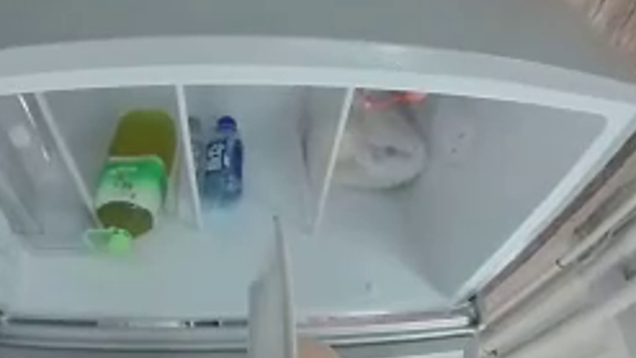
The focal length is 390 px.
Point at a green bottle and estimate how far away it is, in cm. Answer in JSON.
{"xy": [130, 194], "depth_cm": 57.2}
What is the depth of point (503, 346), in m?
2.022
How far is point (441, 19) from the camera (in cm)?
28.0
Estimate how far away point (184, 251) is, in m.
0.650
